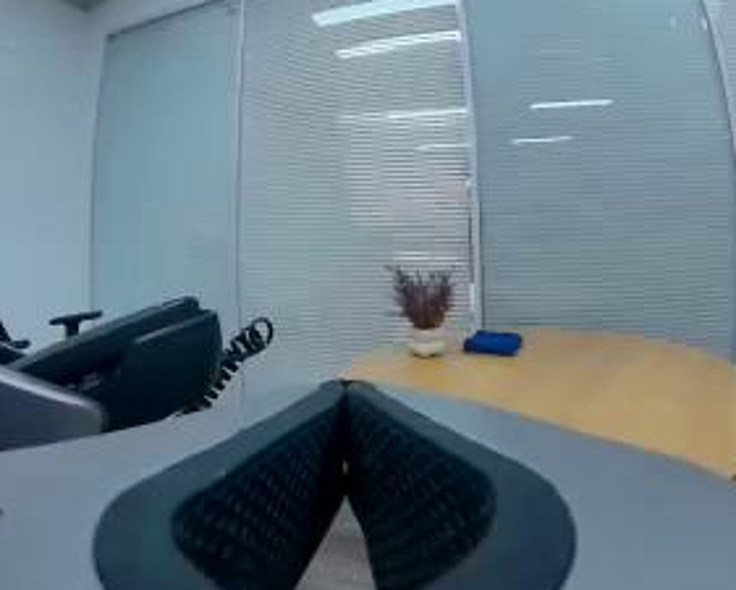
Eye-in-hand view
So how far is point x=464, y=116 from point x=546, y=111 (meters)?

About 0.316m.

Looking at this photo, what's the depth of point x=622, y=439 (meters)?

About 0.605m.

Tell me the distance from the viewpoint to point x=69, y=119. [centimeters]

About 182.5cm.

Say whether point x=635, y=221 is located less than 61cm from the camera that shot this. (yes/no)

No.

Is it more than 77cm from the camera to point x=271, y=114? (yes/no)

Yes.

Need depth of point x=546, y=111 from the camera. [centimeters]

About 131.9cm.

